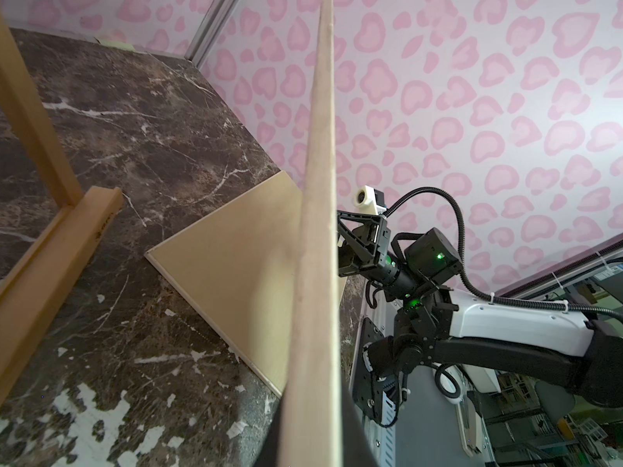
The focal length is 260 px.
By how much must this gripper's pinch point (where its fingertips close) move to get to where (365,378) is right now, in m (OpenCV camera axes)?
(0.100, 0.204, 0.395)

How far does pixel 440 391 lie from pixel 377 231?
0.567 m

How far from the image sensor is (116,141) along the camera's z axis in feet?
1.226

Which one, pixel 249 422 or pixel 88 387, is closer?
pixel 88 387

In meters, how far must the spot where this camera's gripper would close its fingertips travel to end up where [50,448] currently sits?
0.243

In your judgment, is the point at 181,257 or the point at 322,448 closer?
the point at 322,448

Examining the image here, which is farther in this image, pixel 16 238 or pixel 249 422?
pixel 249 422

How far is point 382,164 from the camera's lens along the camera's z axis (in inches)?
27.41

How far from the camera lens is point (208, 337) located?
32.6 centimetres

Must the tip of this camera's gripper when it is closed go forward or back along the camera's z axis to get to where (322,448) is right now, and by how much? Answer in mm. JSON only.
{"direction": "back", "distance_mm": 41}

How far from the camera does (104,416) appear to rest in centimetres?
22.6

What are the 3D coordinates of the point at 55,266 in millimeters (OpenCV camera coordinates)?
(-204, 25, 210)

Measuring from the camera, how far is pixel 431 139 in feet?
2.094

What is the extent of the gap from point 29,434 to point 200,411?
0.426 ft

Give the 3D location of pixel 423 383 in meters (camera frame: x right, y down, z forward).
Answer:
(0.280, 0.352, 0.653)

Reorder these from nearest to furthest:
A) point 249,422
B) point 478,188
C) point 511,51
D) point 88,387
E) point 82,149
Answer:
point 88,387
point 249,422
point 82,149
point 511,51
point 478,188

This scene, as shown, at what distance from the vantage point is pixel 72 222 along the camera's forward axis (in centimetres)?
23.7

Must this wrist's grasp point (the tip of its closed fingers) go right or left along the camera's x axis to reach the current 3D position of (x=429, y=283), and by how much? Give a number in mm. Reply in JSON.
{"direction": "right", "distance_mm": 188}

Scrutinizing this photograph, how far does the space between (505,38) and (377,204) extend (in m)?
0.438

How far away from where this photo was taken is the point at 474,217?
2.267ft

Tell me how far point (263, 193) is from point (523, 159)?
1.983 feet

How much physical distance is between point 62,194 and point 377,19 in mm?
640

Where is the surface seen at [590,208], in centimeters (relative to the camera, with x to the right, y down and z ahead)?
(65.4, -5.6, 60.6)

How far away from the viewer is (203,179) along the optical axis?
464 millimetres

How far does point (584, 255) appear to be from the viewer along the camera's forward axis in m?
0.645

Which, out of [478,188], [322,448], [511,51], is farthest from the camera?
[478,188]

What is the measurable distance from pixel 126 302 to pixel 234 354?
13.8cm
